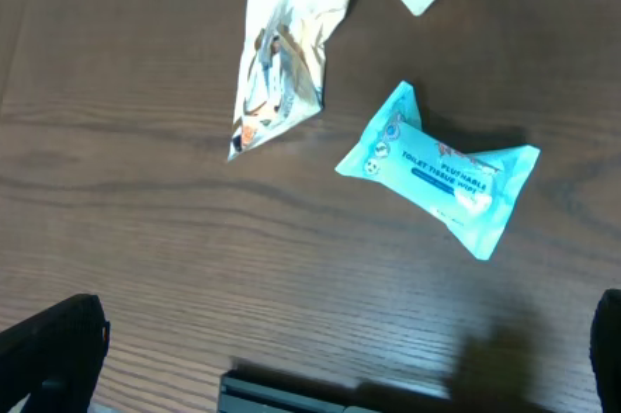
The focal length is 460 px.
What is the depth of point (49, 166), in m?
0.487
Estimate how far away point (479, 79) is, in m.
0.359
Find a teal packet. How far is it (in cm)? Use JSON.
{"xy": [462, 186], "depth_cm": 30.8}
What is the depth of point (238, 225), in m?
0.404
